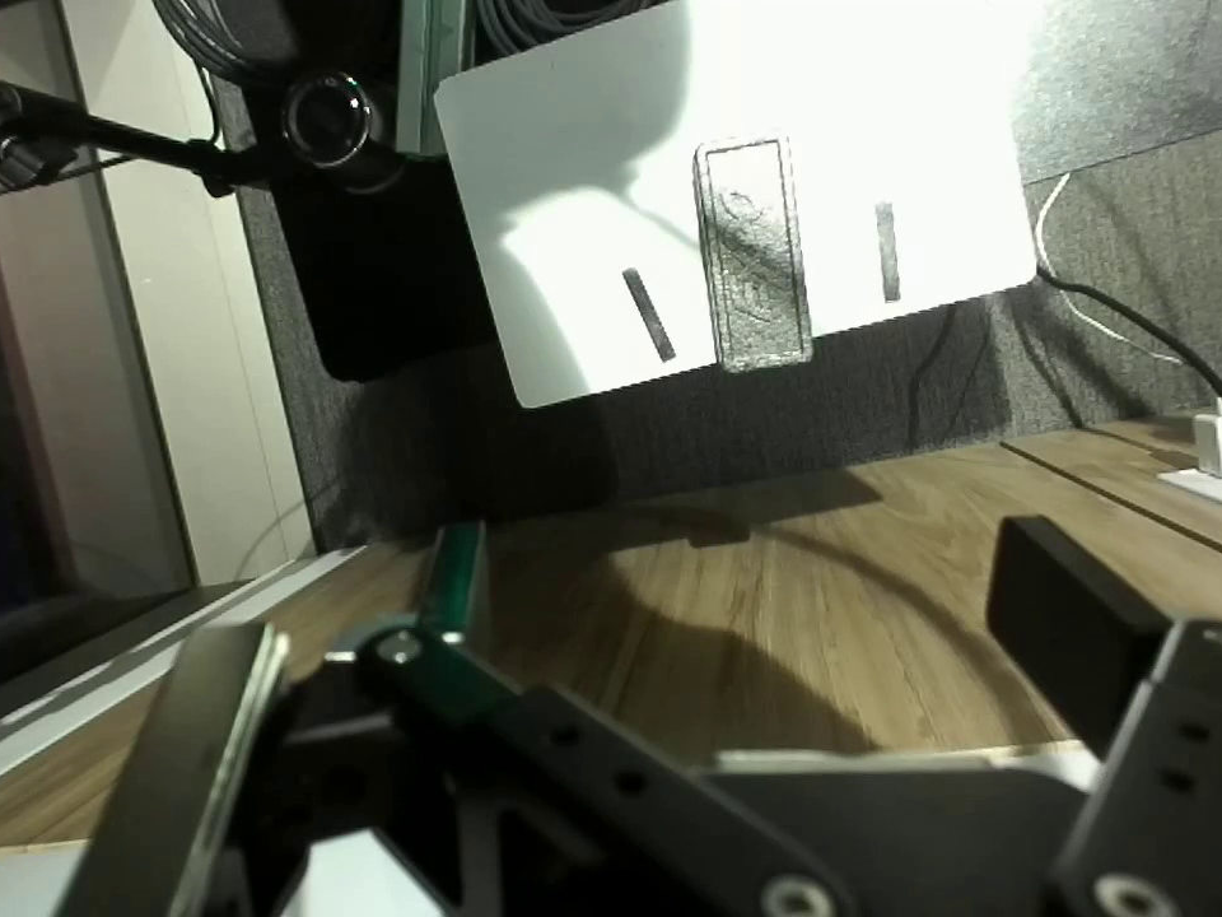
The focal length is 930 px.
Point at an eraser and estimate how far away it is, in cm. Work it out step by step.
Position in the image: (754, 255)
Endpoints: (737, 143), (766, 367)
Apparent span = √((766 - 737)² + (367 - 143)²) = 226 px
True span ≈ 12.2 cm
Distance = focal length · true span / apparent span = 930 · 12.2 / 226 = 50.2 cm
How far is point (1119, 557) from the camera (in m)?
0.701
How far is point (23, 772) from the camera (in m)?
0.747
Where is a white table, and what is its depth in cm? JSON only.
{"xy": [578, 150], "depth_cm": 54.6}
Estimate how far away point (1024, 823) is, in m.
0.088
